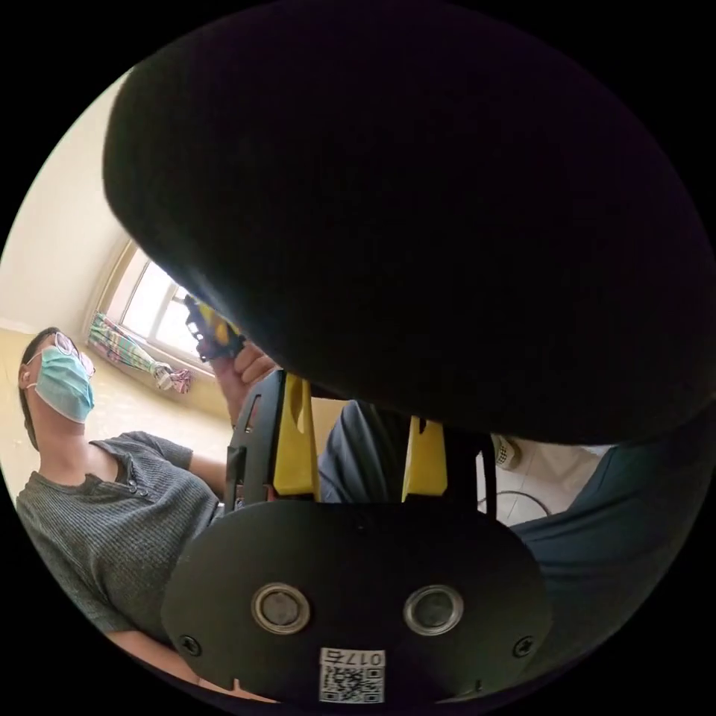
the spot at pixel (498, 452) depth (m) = 0.602
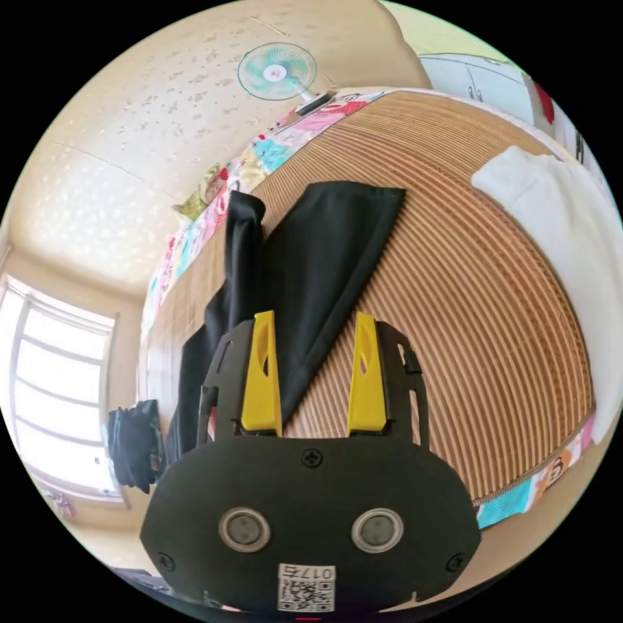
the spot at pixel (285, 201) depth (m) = 0.378
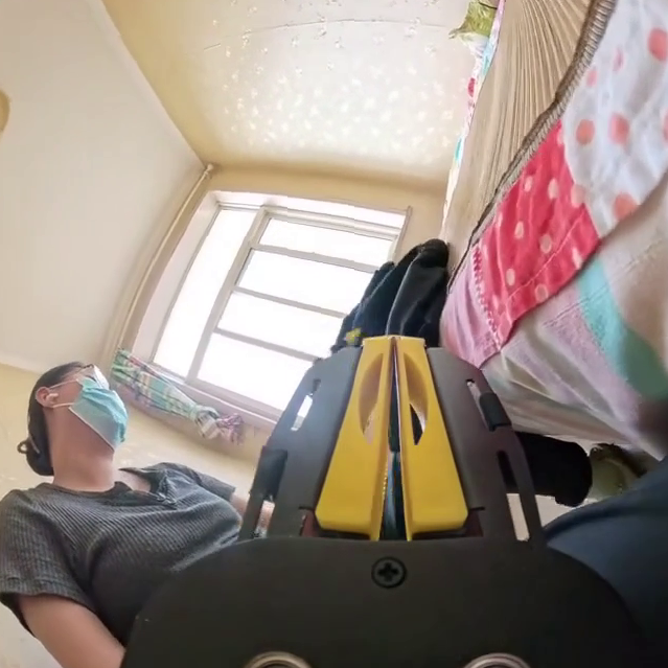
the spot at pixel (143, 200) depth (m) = 2.312
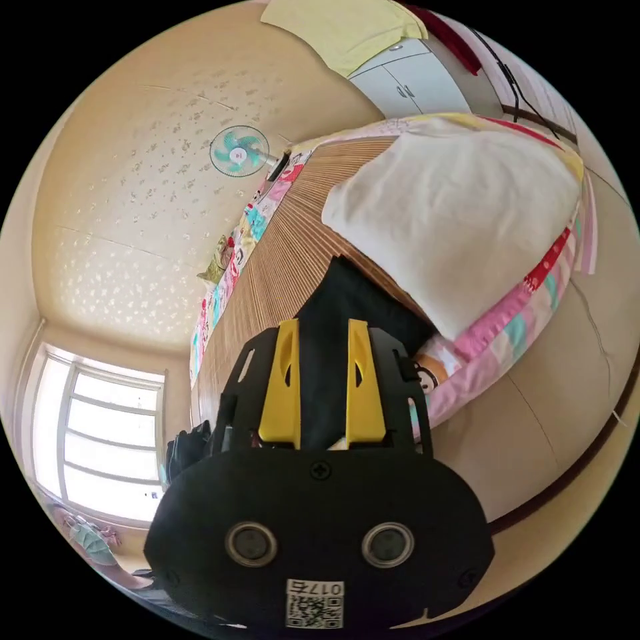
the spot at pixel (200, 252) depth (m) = 1.440
